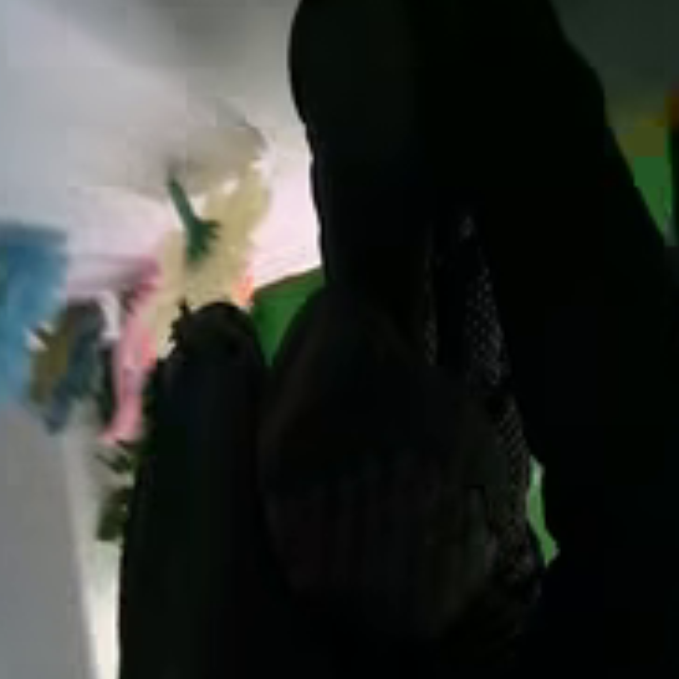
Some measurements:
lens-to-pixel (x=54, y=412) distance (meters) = 0.22
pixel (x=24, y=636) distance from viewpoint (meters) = 2.87
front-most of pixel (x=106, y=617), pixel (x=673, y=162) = pixel (x=673, y=162)
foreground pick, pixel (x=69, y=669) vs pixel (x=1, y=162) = pixel (x=1, y=162)
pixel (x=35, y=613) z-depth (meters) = 2.86
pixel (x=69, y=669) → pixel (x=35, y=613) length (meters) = 0.30
